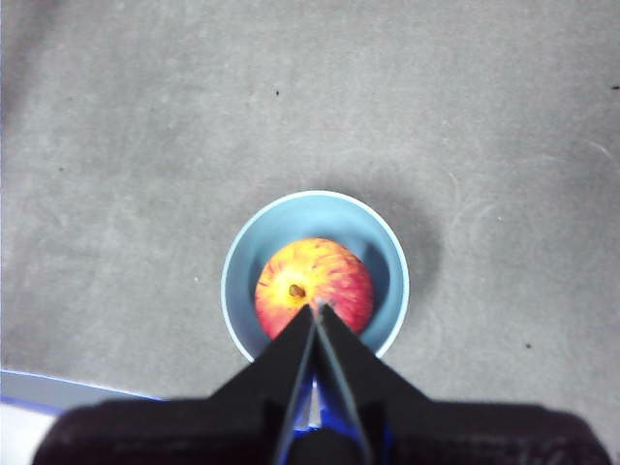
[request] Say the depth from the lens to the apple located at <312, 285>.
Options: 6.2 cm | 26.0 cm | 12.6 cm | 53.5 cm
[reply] 26.0 cm
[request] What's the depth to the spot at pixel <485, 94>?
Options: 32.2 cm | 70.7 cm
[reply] 32.2 cm
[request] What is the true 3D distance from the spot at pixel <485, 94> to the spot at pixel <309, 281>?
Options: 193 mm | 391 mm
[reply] 193 mm
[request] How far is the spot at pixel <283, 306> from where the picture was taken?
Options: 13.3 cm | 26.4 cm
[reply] 26.4 cm
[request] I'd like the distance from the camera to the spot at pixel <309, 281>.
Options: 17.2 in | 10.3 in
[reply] 10.3 in
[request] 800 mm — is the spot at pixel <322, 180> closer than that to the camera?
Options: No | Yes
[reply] Yes
